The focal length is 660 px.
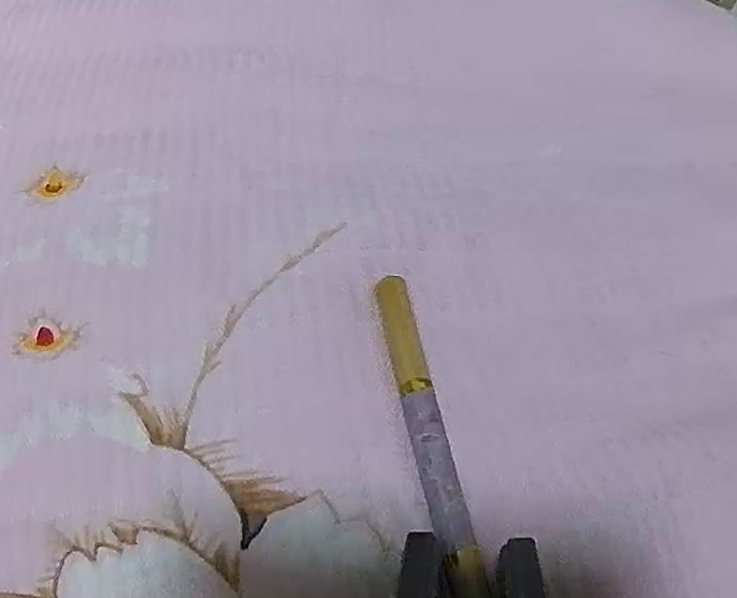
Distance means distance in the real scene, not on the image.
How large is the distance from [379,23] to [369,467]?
16.0 cm

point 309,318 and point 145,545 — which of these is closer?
point 145,545

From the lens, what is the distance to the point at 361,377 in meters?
0.142

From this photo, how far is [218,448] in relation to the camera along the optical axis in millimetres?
130

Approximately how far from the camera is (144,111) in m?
0.184

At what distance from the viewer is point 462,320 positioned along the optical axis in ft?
0.504

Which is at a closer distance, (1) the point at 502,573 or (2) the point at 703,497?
(1) the point at 502,573

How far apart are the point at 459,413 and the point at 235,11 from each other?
163 mm

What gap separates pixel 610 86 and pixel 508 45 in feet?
0.132

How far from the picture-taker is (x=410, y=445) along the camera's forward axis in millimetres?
134

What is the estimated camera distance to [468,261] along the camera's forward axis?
165 millimetres

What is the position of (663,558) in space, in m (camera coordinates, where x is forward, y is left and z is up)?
(0.120, -0.061, -0.054)

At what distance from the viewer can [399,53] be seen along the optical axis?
0.213 metres

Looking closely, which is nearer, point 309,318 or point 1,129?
point 309,318

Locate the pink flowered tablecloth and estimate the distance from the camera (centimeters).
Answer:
(372, 93), 19.9 centimeters

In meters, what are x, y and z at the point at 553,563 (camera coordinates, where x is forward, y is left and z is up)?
(0.119, -0.036, -0.052)

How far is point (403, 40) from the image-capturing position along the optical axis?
0.217 metres

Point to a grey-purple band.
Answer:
[428,426]

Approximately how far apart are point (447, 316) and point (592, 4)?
18.5 centimetres
